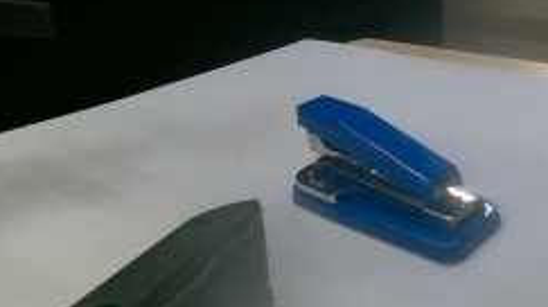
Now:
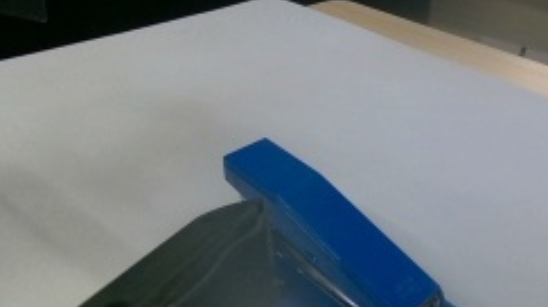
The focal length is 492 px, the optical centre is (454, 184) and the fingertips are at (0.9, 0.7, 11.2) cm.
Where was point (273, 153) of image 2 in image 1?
[331, 101]
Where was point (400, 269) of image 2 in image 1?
[427, 157]
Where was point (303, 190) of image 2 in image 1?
[355, 116]
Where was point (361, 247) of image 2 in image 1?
[399, 145]
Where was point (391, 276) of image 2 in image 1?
[420, 160]
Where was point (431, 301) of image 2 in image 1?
[452, 177]
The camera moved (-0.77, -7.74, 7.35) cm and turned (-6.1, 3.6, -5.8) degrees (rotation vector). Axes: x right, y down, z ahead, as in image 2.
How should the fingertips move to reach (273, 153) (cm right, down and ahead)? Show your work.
Match in image 1: (331, 101)
Lens distortion: small
Corrected for the turn = (331, 101) rotated by (6.1, -3.6, 5.8) degrees = (306, 30)
Disparity in y = 30 − 153 = -123 px
Pixels from centre = 30 − 184 = -154 px
Depth = (focal length × move down − pixels from centre × move ahead) ÷ disparity = (492 × (-7.74) − (-154) × 7.35) ÷ (-123) = (-3808.08 − (-1131.9)) ÷ (-123) = -2676.18 ÷ (-123) = 21.8 cm
Right of the camera = (x − centre x) × depth ÷ focal length = (273 − 454) × 21.8 ÷ 492 = -8.0 cm
Down from the camera = (y − centre y) × depth ÷ focal length = (153 − 184) × 21.8 ÷ 492 = -1.4 cm
From the fingertips = (right, down, depth) − fingertips = (-8.0, -1.4, 21.8) − (0.9, 0.7, 11.2) = (-8.9, -2.1, 10.6) cm
Is that point where the fingertips would close? no
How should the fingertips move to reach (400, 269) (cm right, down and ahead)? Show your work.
Match in image 1: (427, 157)
Lens distortion: small
Corrected for the turn = (427, 157) rotated by (6.1, -3.6, 5.8) degrees = (401, 100)
Disparity in y = 100 − 269 = -169 px
Pixels from centre = 100 − 184 = -84 px
Depth = (focal length × move down − pixels from centre × move ahead) ÷ disparity = (492 × (-7.74) − (-84) × 7.35) ÷ (-169) = (-3808.08 − (-617.4)) ÷ (-169) = -3190.68 ÷ (-169) = 18.9 cm
Right of the camera = (x − centre x) × depth ÷ focal length = (400 − 454) × 18.9 ÷ 492 = -2.1 cm
Down from the camera = (y − centre y) × depth ÷ focal length = (269 − 184) × 18.9 ÷ 492 = 3.3 cm
From the fingertips = (right, down, depth) − fingertips = (-2.1, 3.3, 18.9) − (0.9, 0.7, 11.2) = (-3.0, 2.6, 7.7) cm
Is that point where the fingertips would close? no
